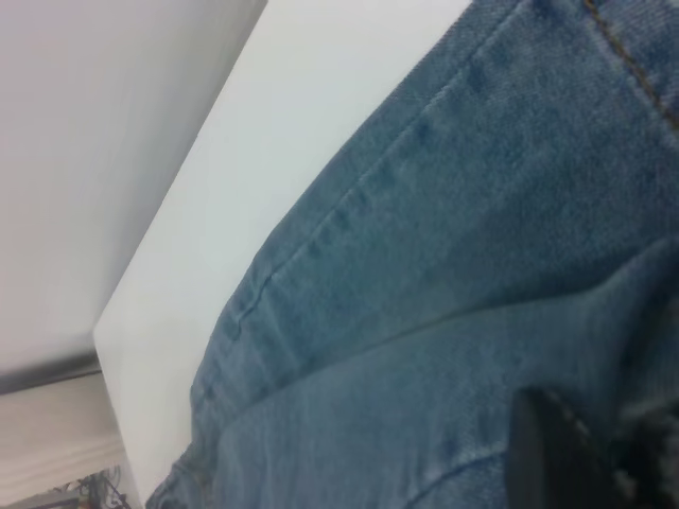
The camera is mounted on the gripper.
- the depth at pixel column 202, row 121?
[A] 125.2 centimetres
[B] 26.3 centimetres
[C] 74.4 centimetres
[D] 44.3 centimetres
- D
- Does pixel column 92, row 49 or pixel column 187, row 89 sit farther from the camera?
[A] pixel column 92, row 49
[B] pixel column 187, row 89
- B
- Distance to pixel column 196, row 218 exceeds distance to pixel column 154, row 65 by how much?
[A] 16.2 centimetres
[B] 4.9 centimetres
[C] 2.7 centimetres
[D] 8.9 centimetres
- D
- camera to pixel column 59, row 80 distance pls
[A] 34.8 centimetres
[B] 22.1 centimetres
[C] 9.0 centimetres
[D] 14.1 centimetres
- A
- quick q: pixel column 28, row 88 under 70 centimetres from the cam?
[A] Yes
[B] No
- A
